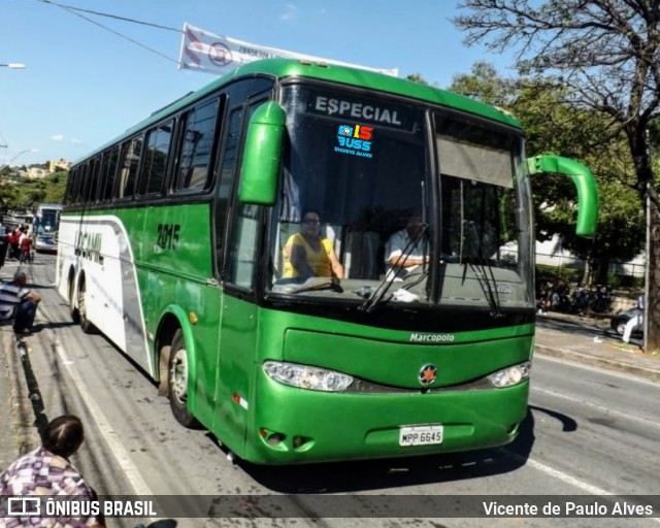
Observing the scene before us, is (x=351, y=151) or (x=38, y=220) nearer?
(x=351, y=151)

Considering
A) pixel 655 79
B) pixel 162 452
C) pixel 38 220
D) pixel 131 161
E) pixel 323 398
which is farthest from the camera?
pixel 38 220

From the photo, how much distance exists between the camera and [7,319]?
11094mm

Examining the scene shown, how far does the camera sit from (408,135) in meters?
4.74

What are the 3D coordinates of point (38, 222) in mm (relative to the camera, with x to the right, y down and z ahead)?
(-19656, -2818, 43094)

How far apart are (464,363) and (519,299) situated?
76 centimetres

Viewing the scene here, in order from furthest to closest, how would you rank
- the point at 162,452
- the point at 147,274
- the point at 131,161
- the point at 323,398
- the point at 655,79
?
the point at 655,79 → the point at 131,161 → the point at 147,274 → the point at 162,452 → the point at 323,398

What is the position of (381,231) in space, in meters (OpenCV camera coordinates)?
(0.36, -0.23, 4.55)

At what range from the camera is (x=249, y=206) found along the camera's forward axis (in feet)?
15.5

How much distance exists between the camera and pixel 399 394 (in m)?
4.52

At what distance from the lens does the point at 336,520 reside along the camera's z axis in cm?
439

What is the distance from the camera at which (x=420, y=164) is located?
15.4ft

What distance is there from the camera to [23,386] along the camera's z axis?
7.12m

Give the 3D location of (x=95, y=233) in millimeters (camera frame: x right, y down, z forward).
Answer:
(-3885, -504, 10578)

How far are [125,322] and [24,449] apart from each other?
316cm

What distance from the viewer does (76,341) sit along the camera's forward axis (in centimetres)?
1058

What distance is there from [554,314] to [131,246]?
22.7m

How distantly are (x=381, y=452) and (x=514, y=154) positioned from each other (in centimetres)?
268

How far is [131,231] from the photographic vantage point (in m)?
8.20

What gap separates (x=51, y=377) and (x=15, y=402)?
5.01ft

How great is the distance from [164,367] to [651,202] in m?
12.5

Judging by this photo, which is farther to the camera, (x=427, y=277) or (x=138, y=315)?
(x=138, y=315)

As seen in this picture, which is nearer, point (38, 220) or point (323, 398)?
point (323, 398)
